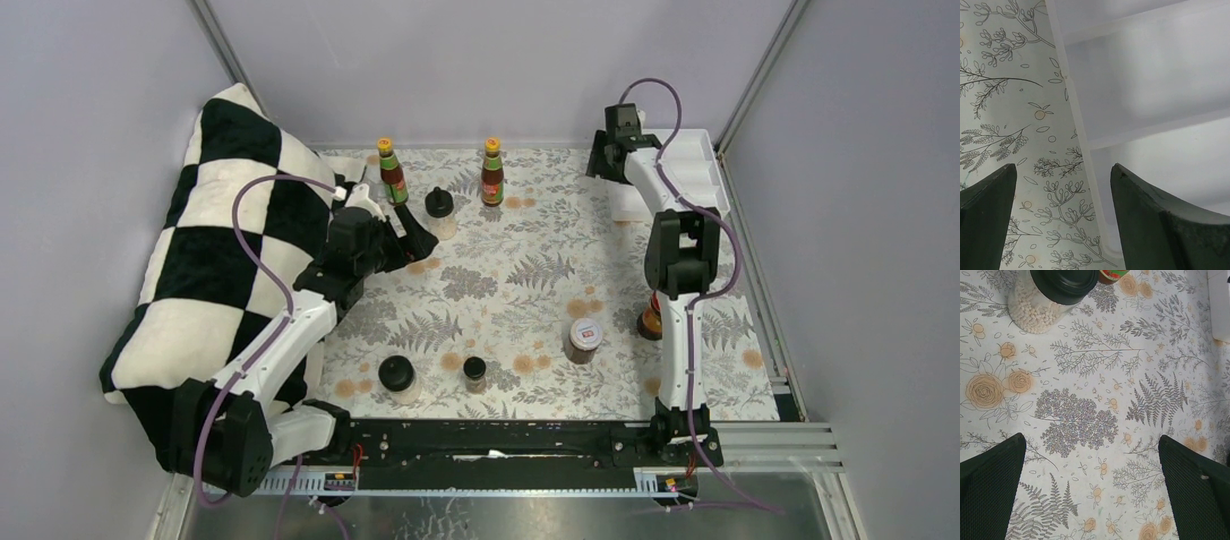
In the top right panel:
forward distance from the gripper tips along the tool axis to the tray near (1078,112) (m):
0.064
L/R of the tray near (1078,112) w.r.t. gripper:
right
